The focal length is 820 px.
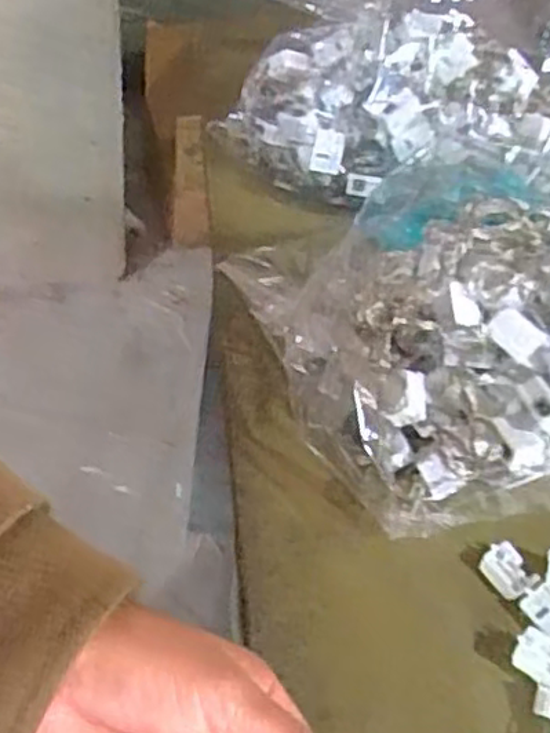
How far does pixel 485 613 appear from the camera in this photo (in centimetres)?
41.5

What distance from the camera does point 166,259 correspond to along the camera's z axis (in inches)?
58.26

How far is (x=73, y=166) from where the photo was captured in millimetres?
1203

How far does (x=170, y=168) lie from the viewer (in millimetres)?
1366

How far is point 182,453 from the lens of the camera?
4.105 ft

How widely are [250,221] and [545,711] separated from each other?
357 millimetres

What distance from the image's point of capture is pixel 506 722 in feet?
1.252

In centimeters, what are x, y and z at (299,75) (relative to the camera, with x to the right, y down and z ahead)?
(1.5, -19.0, 54.0)

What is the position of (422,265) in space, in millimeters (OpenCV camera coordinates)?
(78, -54, 442)

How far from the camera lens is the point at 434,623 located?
1.338 ft

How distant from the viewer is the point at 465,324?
41.0 cm

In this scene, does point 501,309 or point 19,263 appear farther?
point 19,263

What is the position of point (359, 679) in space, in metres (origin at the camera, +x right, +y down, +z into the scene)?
(0.039, 0.147, 0.383)

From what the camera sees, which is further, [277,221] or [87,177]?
[87,177]

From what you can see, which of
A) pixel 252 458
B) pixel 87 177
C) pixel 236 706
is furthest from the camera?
pixel 87 177

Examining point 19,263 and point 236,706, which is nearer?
point 236,706

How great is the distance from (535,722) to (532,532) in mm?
102

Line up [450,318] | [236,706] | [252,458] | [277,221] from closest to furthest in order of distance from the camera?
[236,706] < [450,318] < [252,458] < [277,221]

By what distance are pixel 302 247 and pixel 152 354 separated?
823mm

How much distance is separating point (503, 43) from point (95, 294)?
3.133 feet

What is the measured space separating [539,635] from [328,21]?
387 mm

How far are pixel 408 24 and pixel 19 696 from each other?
0.442 m

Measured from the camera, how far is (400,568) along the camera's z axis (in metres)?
0.424
